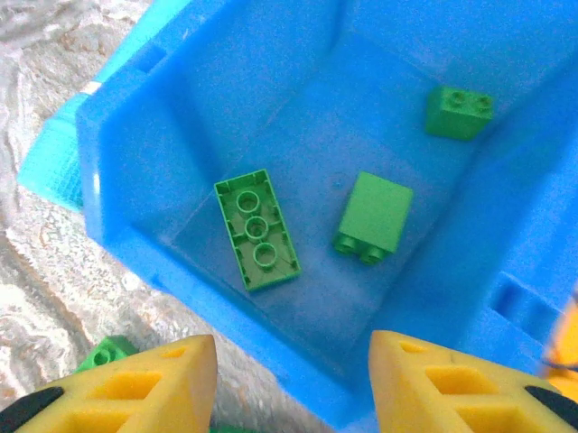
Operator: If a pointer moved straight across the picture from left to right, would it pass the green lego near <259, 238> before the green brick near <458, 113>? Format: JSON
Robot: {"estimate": "yes"}
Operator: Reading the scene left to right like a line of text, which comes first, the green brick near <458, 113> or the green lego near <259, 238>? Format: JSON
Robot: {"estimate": "the green lego"}
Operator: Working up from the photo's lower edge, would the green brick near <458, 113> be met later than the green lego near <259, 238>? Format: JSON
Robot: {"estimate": "yes"}
